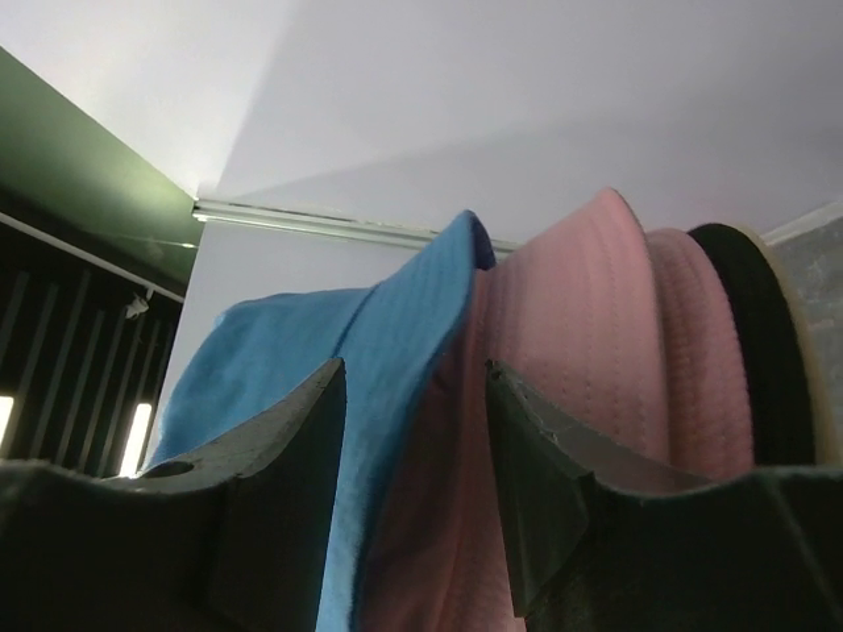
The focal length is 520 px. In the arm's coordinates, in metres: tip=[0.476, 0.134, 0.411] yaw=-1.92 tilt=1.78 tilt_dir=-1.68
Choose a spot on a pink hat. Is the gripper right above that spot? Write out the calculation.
Pink hat: pixel (613, 336)
Going straight down, the gripper lands at: (415, 375)
Gap right in the image ≈ 0.017 m
Gap up in the image ≈ -0.016 m (as if seen from straight overhead; perspective puts the point's pixel above the landing spot)
Image right, in the arm's axes = (cos(yaw), sin(yaw)) = (cos(-1.92), sin(-1.92)) = (-0.342, -0.940)
Image up, in the arm's axes = (-sin(yaw), cos(yaw)) = (0.940, -0.342)
Move = gap right × image right + gap up × image up = 0.017 × (-0.342, -0.940) + (-0.016) × (0.940, -0.342) = (-0.021, -0.011) m
Target = tip + move = (0.476, 0.134) + (-0.021, -0.011) = (0.455, 0.123) m
Distance to move = √((-0.021)² + (-0.011)²) = 0.024 m
Lined up (within 0.02 m)? 0.024 ≥ 0.02, so no
